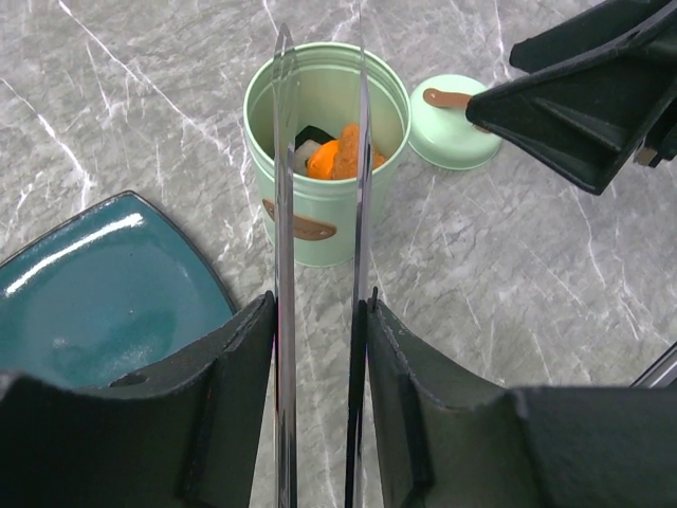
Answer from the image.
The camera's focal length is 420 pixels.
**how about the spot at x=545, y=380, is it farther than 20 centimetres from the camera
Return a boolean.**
True

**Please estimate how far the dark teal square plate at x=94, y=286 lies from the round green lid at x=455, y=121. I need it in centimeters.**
36.9 centimetres

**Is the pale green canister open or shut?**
Open, with its lid off

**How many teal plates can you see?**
There is one teal plate.

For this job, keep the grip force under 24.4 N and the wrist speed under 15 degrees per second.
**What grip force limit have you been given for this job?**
The grip force must stay under 24.4 N.

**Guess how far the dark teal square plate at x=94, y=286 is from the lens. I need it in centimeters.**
34.3 centimetres

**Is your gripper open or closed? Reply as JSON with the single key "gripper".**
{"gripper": "open"}

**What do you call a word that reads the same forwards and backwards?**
A word that reads the same both ways is called a palindrome.

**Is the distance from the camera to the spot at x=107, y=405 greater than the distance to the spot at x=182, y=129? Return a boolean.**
False

